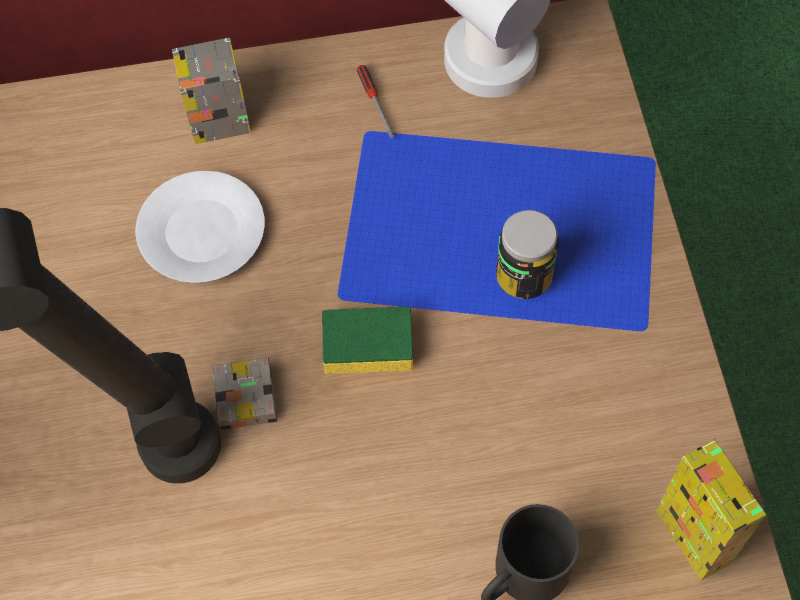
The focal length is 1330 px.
What is the depth value of the jar at [527, 254]?
1.55 m.
Need to know the nearer one: the point at [486, 12] or the box at [709, 509].
The box at [709, 509].
Depth reading at the point at [250, 377]?
1.58 m.
